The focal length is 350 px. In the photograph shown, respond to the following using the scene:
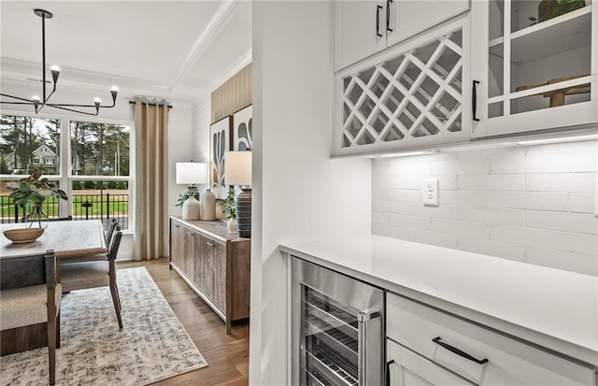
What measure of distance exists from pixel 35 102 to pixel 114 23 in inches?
42.9

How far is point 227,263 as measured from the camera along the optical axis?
2721 mm

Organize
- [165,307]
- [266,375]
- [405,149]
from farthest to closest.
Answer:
[165,307] → [266,375] → [405,149]

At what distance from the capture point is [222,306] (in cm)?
285

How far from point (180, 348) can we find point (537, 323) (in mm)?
2327

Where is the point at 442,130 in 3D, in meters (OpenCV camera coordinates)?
(0.53, -0.23, 1.28)

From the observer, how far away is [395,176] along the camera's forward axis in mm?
1855

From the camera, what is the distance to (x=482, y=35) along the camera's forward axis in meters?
1.14

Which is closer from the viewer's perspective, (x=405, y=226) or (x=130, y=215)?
(x=405, y=226)

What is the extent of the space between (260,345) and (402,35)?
1.56 m

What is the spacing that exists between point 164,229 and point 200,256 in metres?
2.38

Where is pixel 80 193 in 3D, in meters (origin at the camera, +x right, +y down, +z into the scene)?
(-3.25, 0.01, 5.14)

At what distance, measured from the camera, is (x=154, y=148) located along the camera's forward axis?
17.6ft

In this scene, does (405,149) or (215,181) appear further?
(215,181)

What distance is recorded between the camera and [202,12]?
291 cm

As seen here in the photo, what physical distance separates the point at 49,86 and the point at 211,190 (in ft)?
8.69

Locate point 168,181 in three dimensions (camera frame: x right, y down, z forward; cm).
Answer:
(-210, -18, 555)

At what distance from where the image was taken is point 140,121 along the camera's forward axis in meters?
5.27

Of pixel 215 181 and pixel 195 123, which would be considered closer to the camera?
pixel 215 181

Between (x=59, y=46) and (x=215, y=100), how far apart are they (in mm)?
1799

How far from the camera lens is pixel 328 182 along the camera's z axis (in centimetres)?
185

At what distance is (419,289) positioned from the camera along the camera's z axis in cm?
102

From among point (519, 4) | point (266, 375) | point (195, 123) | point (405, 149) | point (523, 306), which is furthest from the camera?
point (195, 123)
